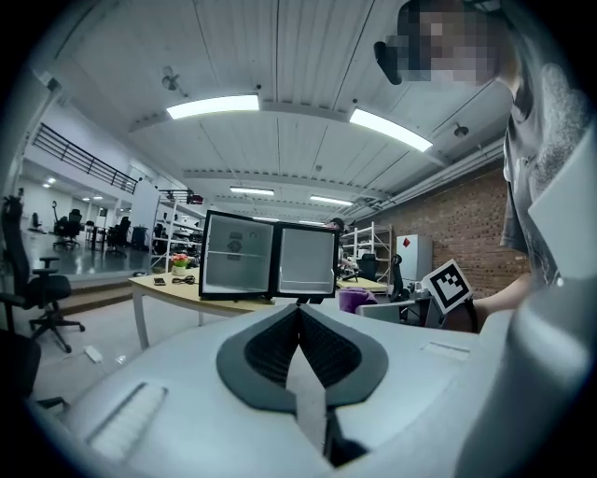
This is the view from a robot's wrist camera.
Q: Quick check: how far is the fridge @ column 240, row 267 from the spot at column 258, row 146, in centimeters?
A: approximately 231.0 cm
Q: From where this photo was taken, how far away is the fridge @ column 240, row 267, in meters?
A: approximately 0.842 m
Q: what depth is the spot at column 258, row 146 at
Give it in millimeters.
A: approximately 2219 mm
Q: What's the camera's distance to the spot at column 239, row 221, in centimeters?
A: approximately 76.9 cm
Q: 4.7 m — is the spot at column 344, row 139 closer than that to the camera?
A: yes
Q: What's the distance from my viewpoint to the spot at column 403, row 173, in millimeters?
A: approximately 2445 mm
